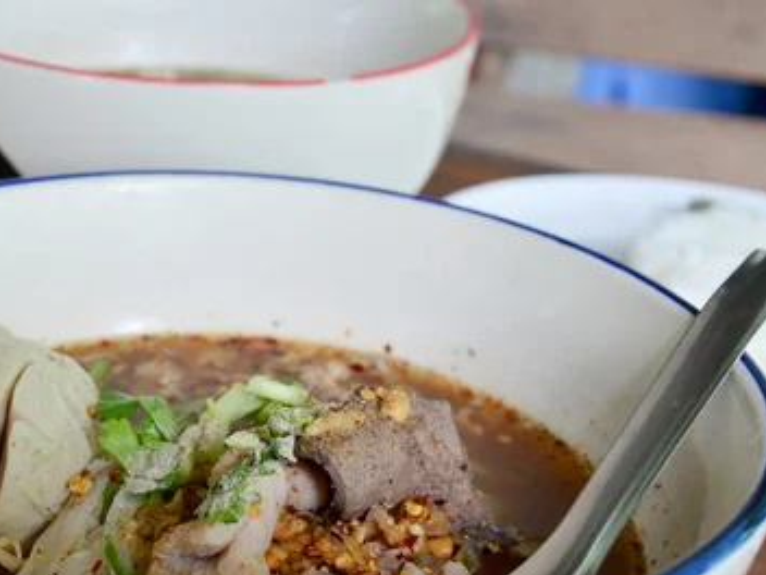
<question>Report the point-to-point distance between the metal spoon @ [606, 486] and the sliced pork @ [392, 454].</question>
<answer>35 millimetres</answer>
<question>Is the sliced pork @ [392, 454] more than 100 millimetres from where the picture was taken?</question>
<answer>yes</answer>
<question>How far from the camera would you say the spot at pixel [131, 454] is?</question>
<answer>315 millimetres</answer>
